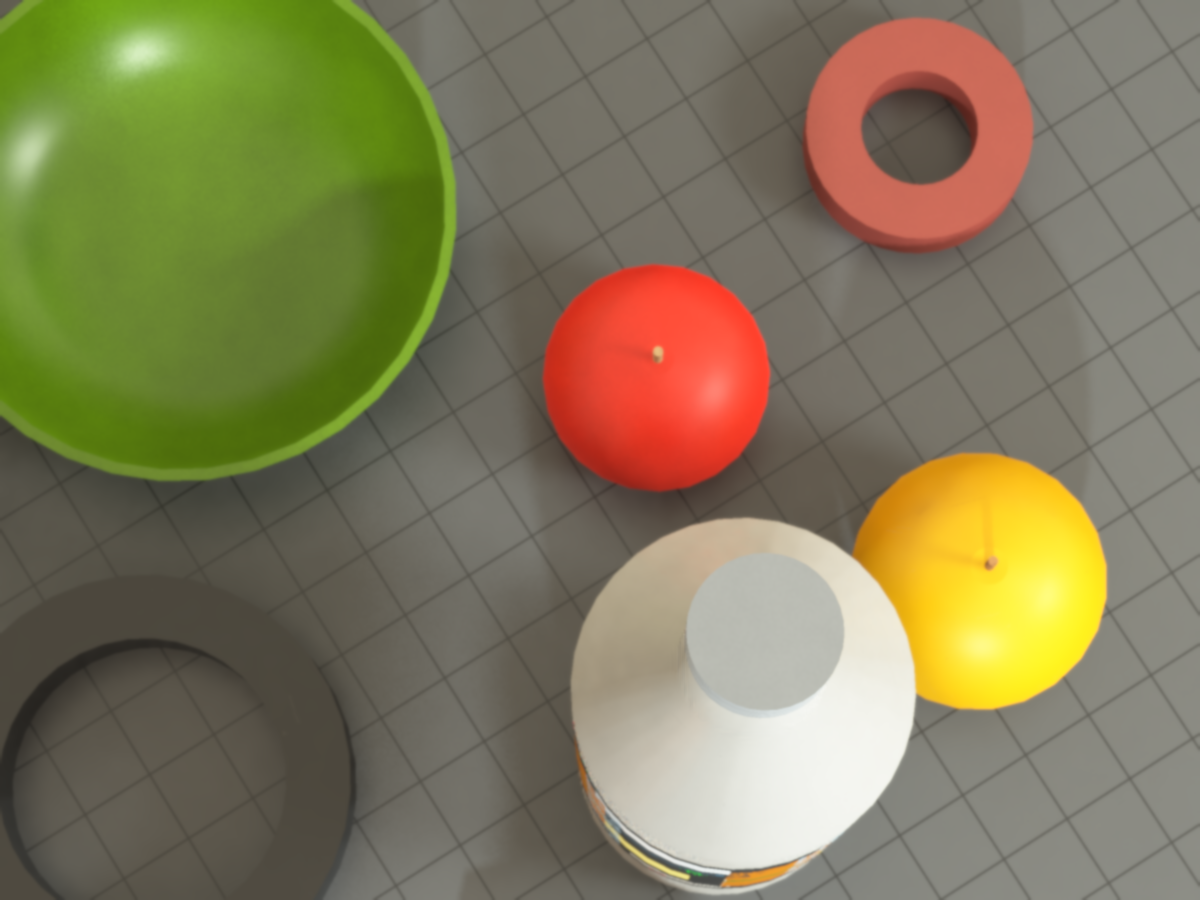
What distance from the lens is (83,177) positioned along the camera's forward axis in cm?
100.9

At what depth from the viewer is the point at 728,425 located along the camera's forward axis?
3.137 feet

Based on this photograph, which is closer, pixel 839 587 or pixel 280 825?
pixel 839 587

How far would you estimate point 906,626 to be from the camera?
37.01 inches

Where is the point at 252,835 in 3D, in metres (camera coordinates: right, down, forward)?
(-0.094, 0.104, 0.985)

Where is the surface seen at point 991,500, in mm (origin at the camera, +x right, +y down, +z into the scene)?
(101, 13, 940)

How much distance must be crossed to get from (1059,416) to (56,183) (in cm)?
28.4

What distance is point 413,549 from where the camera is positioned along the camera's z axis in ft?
3.271

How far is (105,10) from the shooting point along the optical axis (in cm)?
99.5

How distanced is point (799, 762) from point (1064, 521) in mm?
201

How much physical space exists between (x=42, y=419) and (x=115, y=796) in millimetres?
104

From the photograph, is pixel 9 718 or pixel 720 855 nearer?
pixel 720 855

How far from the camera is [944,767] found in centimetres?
98.7

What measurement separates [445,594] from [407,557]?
0.048 feet

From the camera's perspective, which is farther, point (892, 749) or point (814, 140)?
point (814, 140)

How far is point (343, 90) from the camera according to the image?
1001mm

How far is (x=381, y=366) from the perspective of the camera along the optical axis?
3.206 feet
